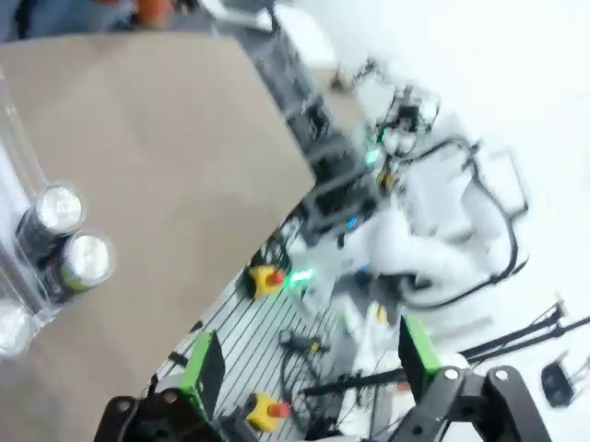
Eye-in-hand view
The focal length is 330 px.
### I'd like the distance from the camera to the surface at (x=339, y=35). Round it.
12 feet

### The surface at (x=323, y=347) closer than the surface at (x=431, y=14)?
yes

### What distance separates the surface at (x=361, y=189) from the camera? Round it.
9 feet

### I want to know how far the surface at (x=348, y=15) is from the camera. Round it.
11 feet

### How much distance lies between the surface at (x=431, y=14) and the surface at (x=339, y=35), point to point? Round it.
4 feet

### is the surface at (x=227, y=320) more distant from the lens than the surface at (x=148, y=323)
yes

